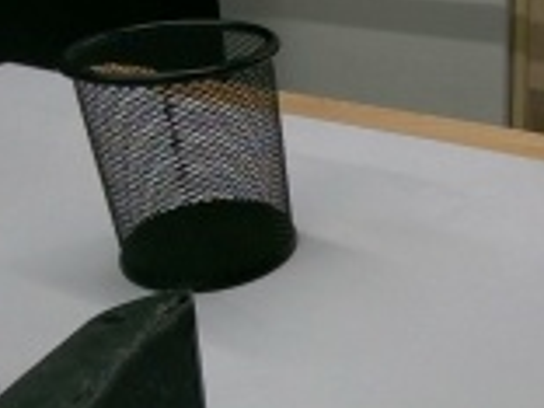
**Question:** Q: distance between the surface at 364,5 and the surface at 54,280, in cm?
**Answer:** 143.2

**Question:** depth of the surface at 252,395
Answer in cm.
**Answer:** 27.7

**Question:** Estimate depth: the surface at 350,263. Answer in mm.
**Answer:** 355

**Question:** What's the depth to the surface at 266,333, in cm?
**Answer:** 31.3

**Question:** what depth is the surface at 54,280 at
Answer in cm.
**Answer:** 37.5

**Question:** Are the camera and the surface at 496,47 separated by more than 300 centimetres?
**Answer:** No

